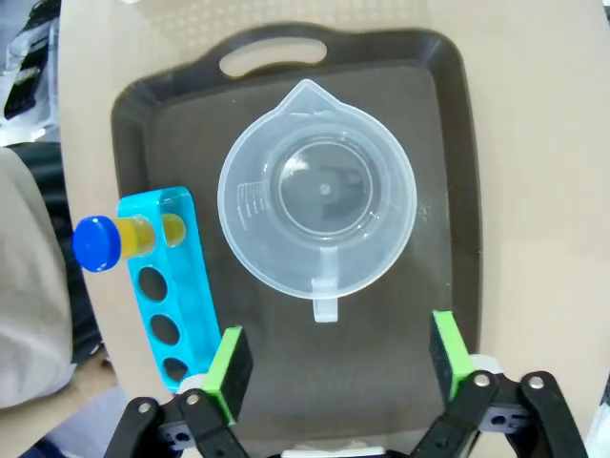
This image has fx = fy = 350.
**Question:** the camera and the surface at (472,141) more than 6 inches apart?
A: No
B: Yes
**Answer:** B

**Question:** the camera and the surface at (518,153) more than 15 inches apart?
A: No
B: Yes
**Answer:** A

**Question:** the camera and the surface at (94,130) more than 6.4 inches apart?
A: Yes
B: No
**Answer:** A

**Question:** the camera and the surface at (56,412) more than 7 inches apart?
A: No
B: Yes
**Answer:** B

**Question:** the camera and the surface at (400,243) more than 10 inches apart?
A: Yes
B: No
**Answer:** B

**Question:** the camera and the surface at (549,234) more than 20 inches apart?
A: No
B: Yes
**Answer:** A

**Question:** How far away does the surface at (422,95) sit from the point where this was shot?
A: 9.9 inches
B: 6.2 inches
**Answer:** A

